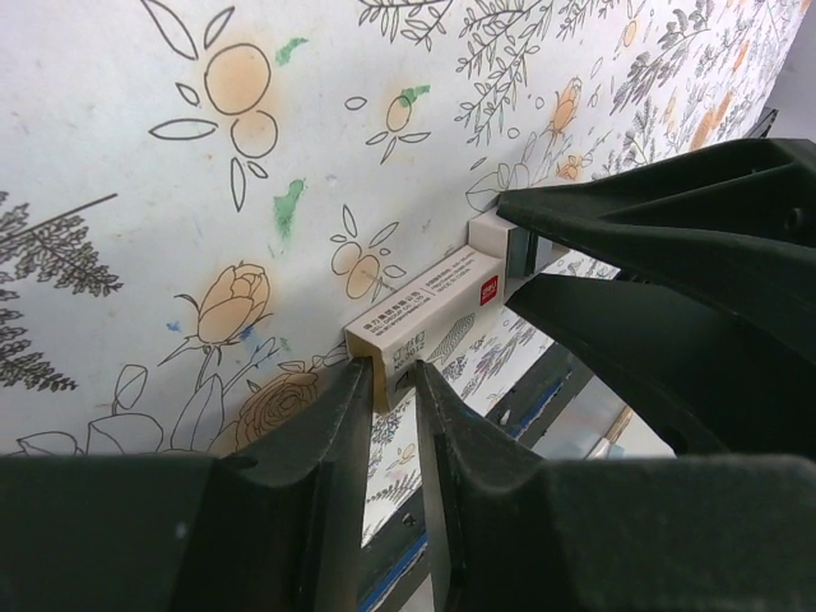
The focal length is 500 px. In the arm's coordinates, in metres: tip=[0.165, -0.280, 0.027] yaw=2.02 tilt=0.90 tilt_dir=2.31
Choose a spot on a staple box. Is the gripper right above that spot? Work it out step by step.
Staple box: at (446, 309)
Spot straight below the gripper: (393, 371)
Offset right in the picture ~ 0.018 m
Offset up in the picture ~ 0.016 m
Picture right, in the arm's axes = (cos(yaw), sin(yaw)) = (cos(2.02), sin(2.02)) = (-0.434, 0.901)
Picture up, in the arm's axes = (-sin(yaw), cos(yaw)) = (-0.901, -0.434)
Move = offset right * picture right + offset up * picture up = 0.018 * (-0.434, 0.901) + 0.016 * (-0.901, -0.434) = (-0.022, 0.009) m
New position = tip + move = (0.165, -0.280) + (-0.022, 0.009) = (0.143, -0.271) m
Length of the move = sqrt((-0.022)**2 + 0.009**2) = 0.024 m
Lined up (within 0.02 m)? 0.024 >= 0.02, so no
